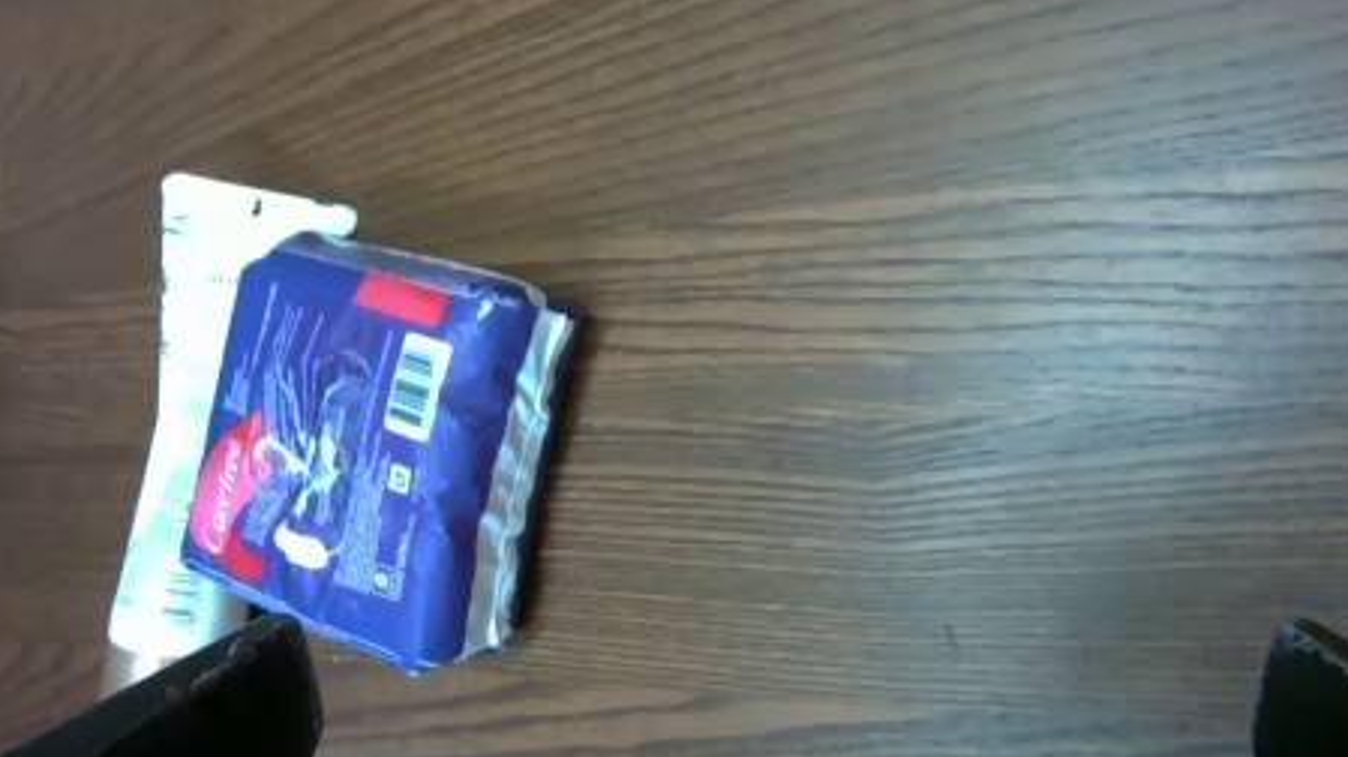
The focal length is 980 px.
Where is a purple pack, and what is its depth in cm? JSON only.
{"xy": [400, 352], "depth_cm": 32.0}
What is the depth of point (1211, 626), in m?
0.28
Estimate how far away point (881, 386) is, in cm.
31.8
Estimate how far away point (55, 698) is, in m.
0.45
